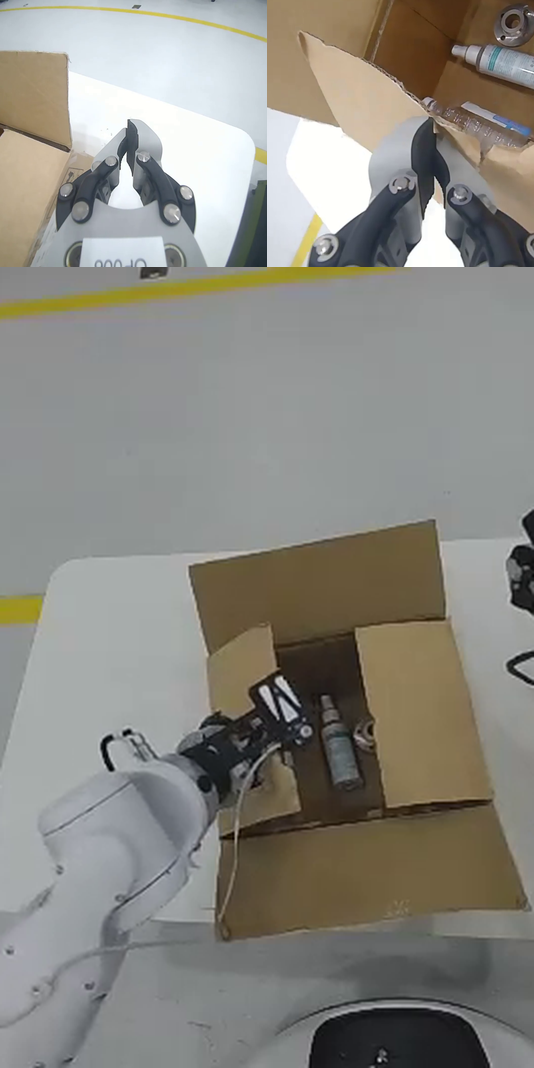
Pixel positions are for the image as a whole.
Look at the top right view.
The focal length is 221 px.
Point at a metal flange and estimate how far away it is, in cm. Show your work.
Location: (515, 24)
Opposite edges: (506, 7), (524, 43)
Span in the image = √((524 - 506)² + (43 - 7)²) = 40 px
Real span ≈ 5.4 cm
Distance = focal length × real span / span in the image = 221 × 5.4 / 40 = 29.8 cm
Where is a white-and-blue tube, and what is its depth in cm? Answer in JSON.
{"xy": [499, 118], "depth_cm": 27.7}
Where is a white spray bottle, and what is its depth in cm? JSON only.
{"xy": [504, 62], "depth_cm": 28.0}
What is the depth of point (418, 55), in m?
0.286
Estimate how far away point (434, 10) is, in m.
0.265
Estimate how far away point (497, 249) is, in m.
0.068
